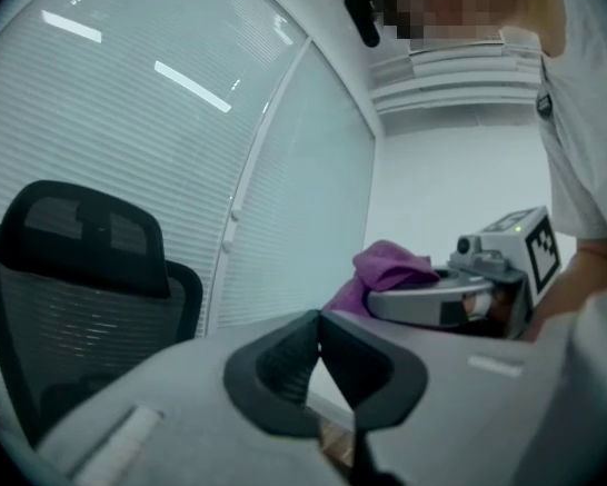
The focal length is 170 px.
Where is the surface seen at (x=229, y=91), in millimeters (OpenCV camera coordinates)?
(-282, -550, 455)

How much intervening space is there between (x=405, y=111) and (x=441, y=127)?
1.875 feet

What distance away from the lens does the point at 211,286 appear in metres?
0.529

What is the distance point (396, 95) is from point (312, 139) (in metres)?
1.419

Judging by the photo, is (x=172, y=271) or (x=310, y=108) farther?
(x=310, y=108)

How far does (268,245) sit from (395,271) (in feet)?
1.994

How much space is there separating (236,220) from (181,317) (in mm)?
338

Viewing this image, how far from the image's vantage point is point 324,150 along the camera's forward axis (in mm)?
884

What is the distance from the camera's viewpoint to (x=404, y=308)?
11.3 cm

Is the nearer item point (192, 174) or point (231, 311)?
point (192, 174)

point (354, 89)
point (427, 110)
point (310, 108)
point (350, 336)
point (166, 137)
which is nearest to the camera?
point (350, 336)

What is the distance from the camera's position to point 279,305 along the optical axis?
0.770 meters

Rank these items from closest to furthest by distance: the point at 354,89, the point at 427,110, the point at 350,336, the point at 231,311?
the point at 350,336 → the point at 231,311 → the point at 354,89 → the point at 427,110

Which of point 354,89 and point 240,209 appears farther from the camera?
point 354,89

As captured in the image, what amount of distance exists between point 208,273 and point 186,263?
0.264 ft

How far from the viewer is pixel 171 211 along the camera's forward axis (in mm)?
419

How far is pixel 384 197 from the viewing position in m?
1.450

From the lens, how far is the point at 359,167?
1221 mm

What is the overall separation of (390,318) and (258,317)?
68.0cm

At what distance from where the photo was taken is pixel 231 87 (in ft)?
1.493

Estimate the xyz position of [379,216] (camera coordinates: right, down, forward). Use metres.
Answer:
(0.692, -0.237, 1.423)

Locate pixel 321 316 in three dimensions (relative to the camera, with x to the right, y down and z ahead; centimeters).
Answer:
(1.1, 4.7, 10.3)

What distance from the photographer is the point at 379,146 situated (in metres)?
1.509
